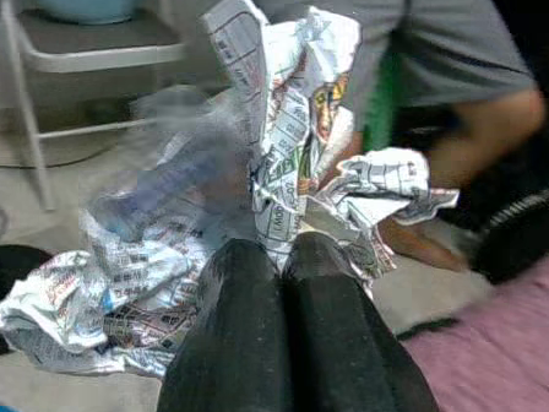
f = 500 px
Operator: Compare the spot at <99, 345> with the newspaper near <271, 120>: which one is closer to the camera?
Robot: the newspaper near <271, 120>
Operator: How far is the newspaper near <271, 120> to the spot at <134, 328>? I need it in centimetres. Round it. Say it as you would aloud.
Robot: six centimetres
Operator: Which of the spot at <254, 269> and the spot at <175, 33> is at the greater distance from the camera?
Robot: the spot at <175, 33>
